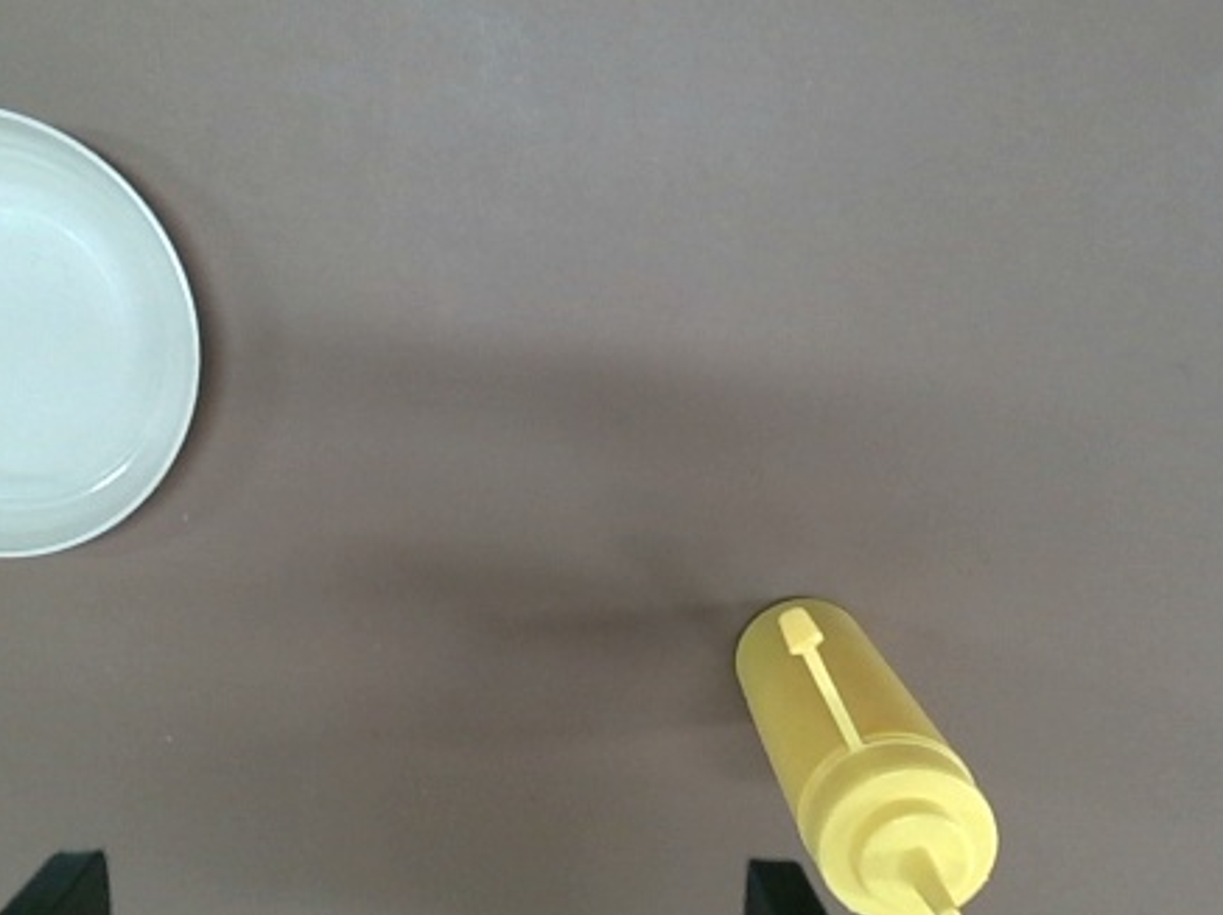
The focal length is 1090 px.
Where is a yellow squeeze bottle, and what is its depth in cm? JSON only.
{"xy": [896, 821], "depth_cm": 36.3}
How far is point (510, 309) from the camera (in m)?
0.489
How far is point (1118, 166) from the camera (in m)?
0.467
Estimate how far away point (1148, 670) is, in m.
0.526
